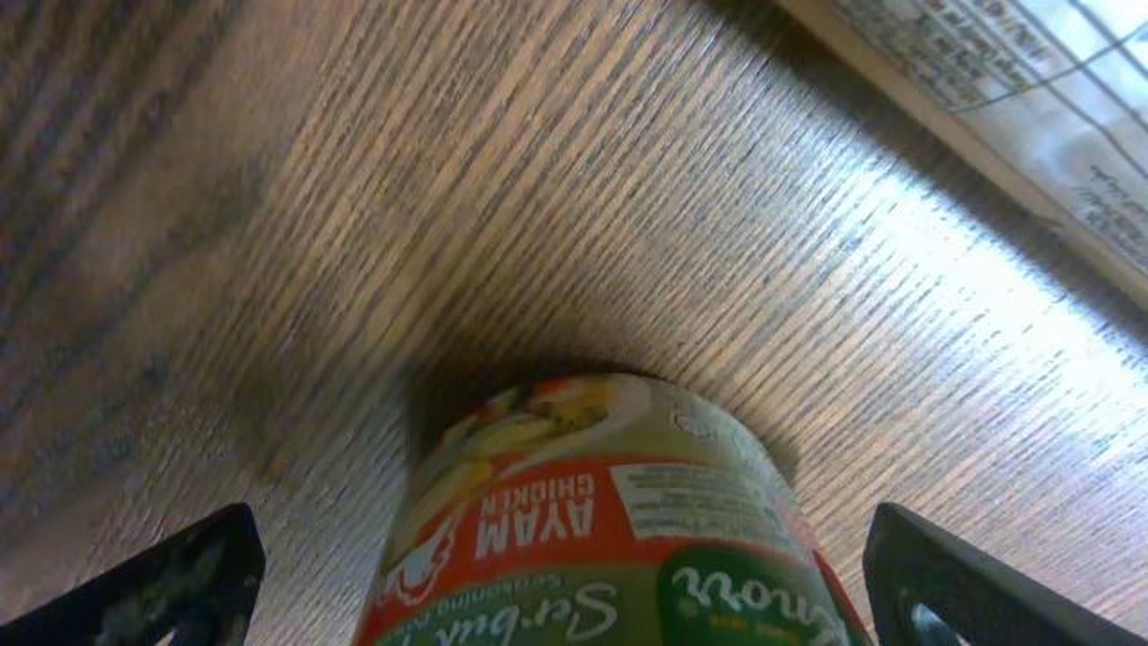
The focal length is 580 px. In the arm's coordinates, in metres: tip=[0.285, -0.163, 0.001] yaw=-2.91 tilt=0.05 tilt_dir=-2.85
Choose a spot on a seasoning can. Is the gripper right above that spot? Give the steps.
Seasoning can: pixel (610, 523)
Spot straight below the gripper: (564, 486)
Gap right in the picture ~ 0.003 m
Gap up in the picture ~ 0.026 m, ignoring height (the point only appears below the landing spot because of the viewpoint)
Picture right, in the arm's axes = (cos(yaw), sin(yaw)) = (cos(-2.91), sin(-2.91)) = (-0.973, -0.230)
Picture up, in the arm's axes = (-sin(yaw), cos(yaw)) = (0.230, -0.973)
Move = gap right * picture right + gap up * picture up = 0.003 * (-0.973, -0.230) + 0.026 * (0.230, -0.973) = (0.003, -0.026) m
Goal = tip + move = (0.285, -0.163) + (0.003, -0.026) = (0.288, -0.189) m
Distance to move = sqrt(0.003**2 + (-0.026)**2) = 0.026 m
Lined up (within 0.02 m)? 0.026 >= 0.02, so no
